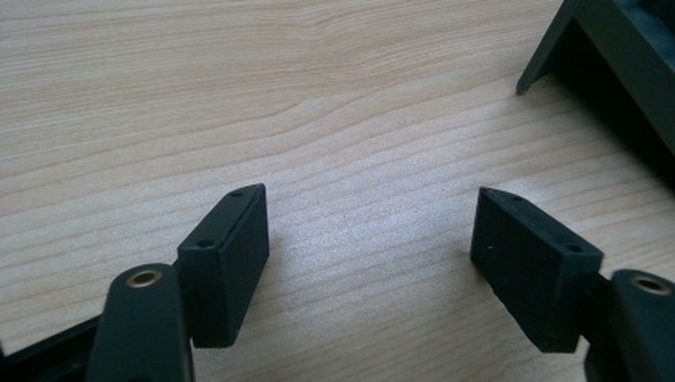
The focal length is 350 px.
<question>Which of these is closer to the viewer: the point at [620, 234] or the point at [481, 255]?</question>
<answer>The point at [481, 255]</answer>
<question>Compute the depth of the point at [417, 161] in camera coordinates. [cm]</question>
<answer>12.8 cm</answer>
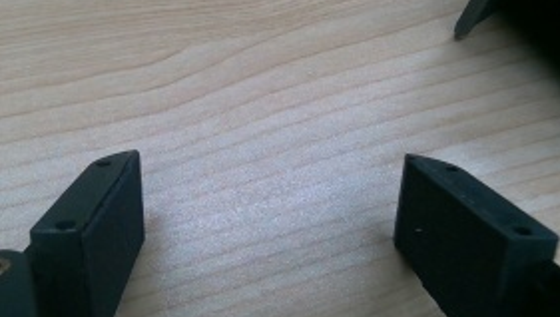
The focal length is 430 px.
<question>Which of these is closer to the viewer: the point at [503, 18] or the point at [435, 116]?</question>
<answer>The point at [435, 116]</answer>
<question>Compute the depth of the point at [264, 112] in camera coordinates. [cm]</question>
<answer>13.0 cm</answer>
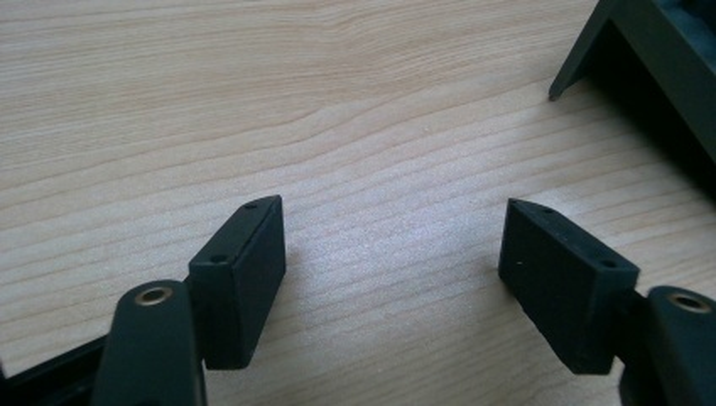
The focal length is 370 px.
<question>Which of these is closer to the viewer: the point at [546, 166] or the point at [404, 323]?</question>
<answer>The point at [404, 323]</answer>
<question>Compute the depth of the point at [487, 136] in camera coordinates. [cm]</question>
<answer>13.5 cm</answer>
